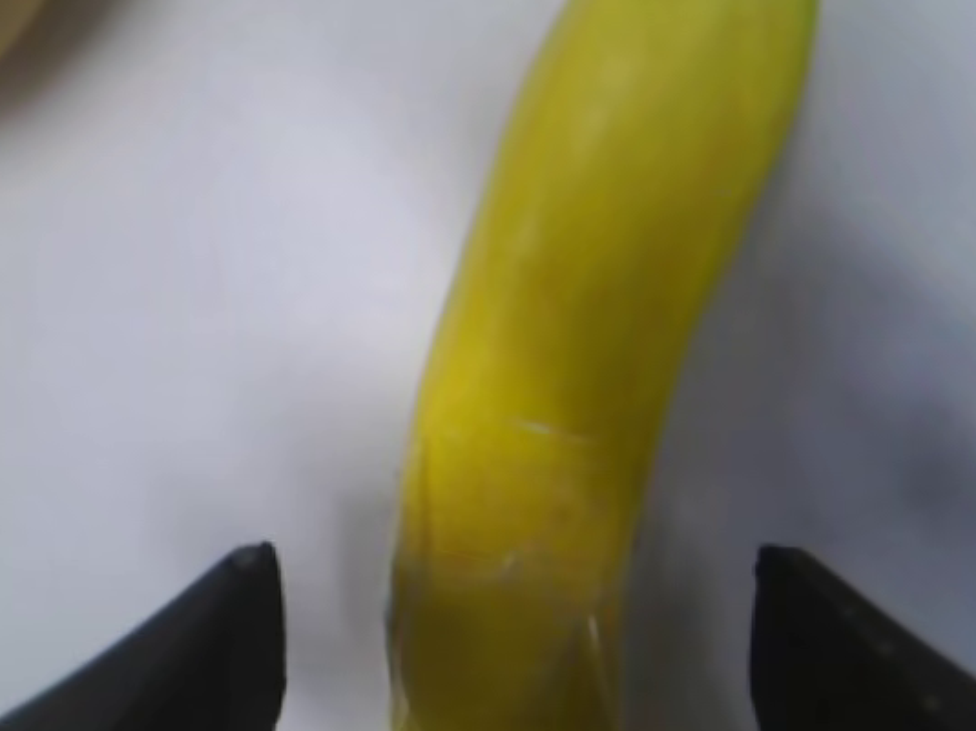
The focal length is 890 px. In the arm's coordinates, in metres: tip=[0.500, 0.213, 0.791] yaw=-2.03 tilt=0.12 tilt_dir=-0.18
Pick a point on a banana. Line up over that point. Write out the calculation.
Banana: at (650, 123)
Spot straight below the gripper: (516, 617)
Error right in the image ≈ 0.015 m
Error up in the image ≈ 0.064 m
Image right, in the arm's axes = (cos(yaw), sin(yaw)) = (cos(-2.03), sin(-2.03)) = (-0.443, -0.896)
Image up, in the arm's axes = (-sin(yaw), cos(yaw)) = (0.896, -0.443)
Move = error right × image right + error up × image up = 0.015 × (-0.443, -0.896) + 0.064 × (0.896, -0.443) = (0.051, -0.042) m
Target = tip + move = (0.500, 0.213) + (0.051, -0.042) = (0.551, 0.171) m
Distance to move = √(0.051² + (-0.042)²) = 0.066 m
Lined up already (within 0.02 m)? 0.066 ≥ 0.02, so no
